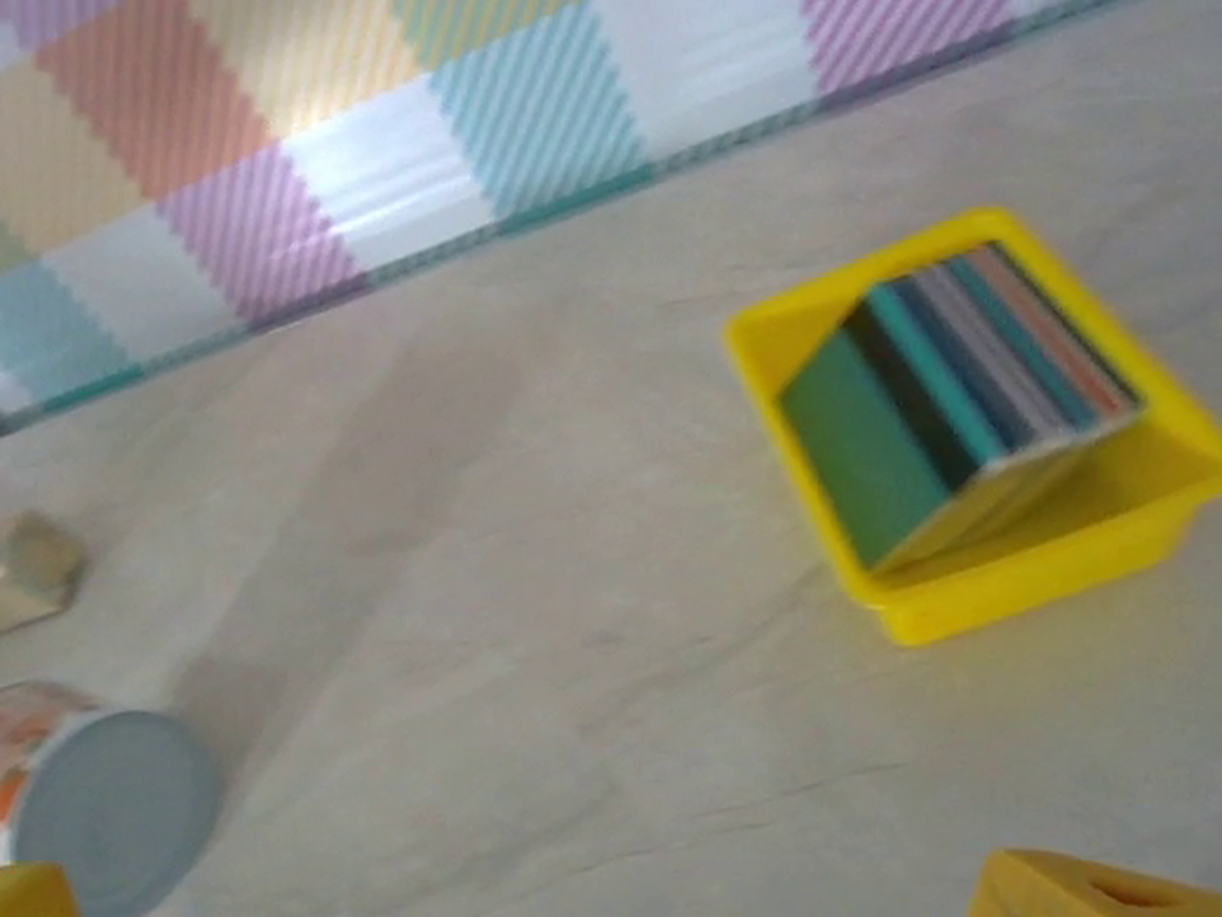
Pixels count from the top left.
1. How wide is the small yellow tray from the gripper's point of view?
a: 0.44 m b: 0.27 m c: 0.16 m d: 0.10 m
d
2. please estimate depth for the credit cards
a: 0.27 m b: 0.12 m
a
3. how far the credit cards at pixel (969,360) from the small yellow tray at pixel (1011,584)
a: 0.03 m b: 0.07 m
b
